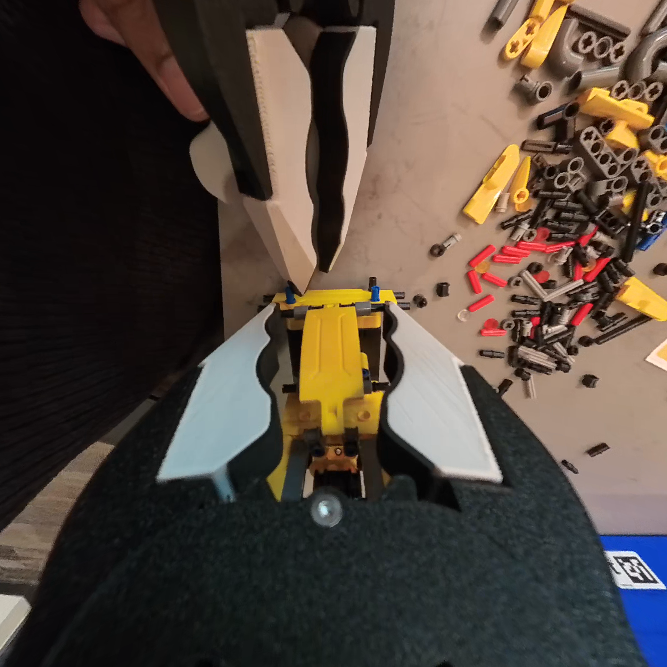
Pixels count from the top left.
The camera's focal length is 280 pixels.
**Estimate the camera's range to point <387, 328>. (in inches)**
5.0 inches

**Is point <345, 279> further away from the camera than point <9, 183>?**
yes

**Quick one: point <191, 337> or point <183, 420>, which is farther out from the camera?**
point <191, 337>

